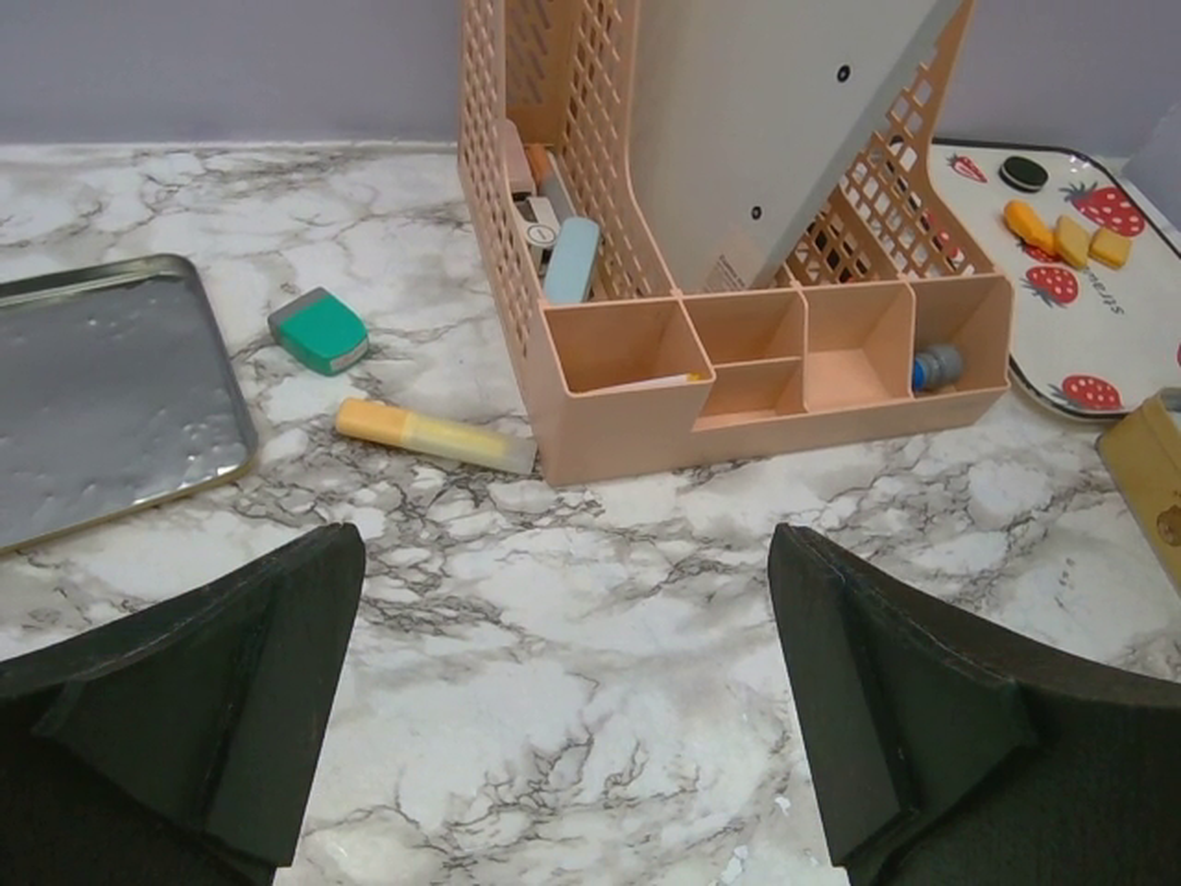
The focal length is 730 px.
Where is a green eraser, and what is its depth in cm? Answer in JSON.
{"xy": [318, 331], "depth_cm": 45.0}
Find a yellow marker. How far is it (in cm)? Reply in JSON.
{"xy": [362, 419], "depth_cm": 42.1}
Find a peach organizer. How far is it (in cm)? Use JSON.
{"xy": [788, 368], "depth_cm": 44.7}
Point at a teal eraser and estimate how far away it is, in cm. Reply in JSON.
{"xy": [572, 259], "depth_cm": 47.8}
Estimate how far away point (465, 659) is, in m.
0.37
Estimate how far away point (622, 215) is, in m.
0.48
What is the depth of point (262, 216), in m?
0.53
